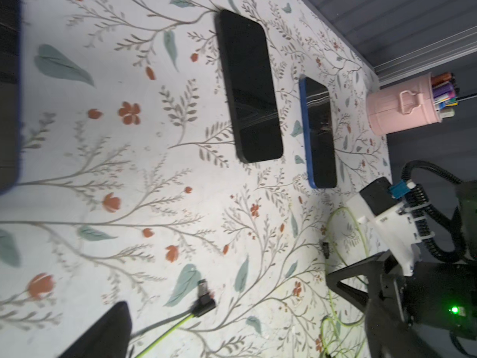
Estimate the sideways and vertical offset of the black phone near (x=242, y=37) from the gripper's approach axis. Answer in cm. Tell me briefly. Move 0.3 cm to the left and 8.0 cm up.
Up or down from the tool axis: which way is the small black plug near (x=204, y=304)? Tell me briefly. Go down.
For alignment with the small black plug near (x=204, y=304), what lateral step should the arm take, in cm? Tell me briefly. Around 3.2 cm to the left.
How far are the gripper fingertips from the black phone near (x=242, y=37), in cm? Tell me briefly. My estimate: 25.4 cm.
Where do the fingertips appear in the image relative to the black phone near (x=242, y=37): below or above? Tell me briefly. The fingertips appear below the black phone near (x=242, y=37) in the image.
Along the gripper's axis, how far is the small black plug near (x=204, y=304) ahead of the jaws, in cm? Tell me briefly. Close to 7.2 cm.
